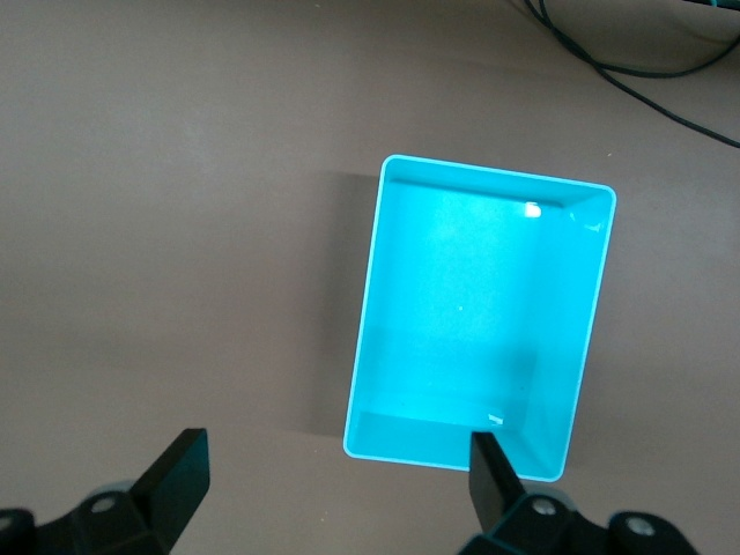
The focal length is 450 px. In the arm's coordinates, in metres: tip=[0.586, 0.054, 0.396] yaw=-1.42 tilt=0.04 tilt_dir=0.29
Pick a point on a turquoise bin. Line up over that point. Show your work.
Turquoise bin: pixel (487, 265)
Spot straight below the gripper: (361, 318)
Gap right in the picture ≈ 0.156 m
Gap up in the picture ≈ 0.045 m
Picture right, in the arm's axes = (cos(yaw), sin(yaw)) = (cos(-1.42), sin(-1.42)) = (0.150, -0.989)
Picture up, in the arm's axes = (-sin(yaw), cos(yaw)) = (0.989, 0.150)
Move = gap right × picture right + gap up × picture up = 0.156 × (0.150, -0.989) + 0.045 × (0.989, 0.150) = (0.068, -0.148) m
New position = tip + move = (0.586, 0.054) + (0.068, -0.148) = (0.654, -0.094) m
Distance to move = √(0.068² + (-0.148)²) = 0.163 m
Lined up already (within 0.02 m)? 0.163 ≥ 0.02, so no
